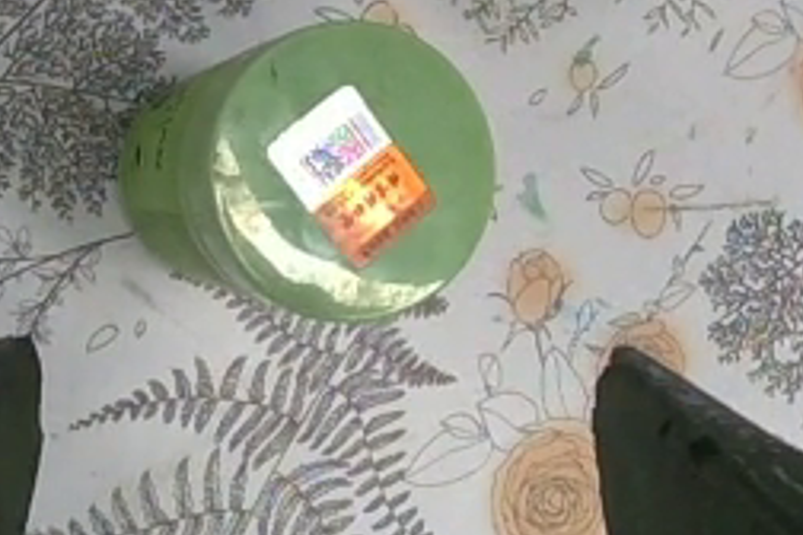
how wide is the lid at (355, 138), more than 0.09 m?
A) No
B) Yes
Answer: A
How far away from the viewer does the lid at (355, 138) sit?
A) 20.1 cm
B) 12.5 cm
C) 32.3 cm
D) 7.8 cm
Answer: A
